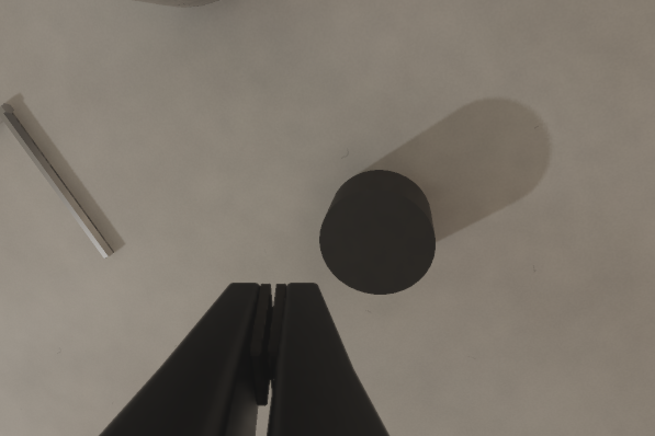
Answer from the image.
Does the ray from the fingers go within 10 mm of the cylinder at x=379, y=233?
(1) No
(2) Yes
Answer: 1
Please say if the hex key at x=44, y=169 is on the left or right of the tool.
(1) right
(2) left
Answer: 2
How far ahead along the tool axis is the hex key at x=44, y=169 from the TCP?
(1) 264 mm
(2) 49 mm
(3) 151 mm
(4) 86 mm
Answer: 4
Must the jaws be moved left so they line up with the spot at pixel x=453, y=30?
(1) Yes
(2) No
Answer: 2
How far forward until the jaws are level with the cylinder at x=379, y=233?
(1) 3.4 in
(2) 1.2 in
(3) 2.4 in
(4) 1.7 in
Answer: 4
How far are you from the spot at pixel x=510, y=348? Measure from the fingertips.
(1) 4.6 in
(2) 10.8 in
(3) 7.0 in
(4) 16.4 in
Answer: 1
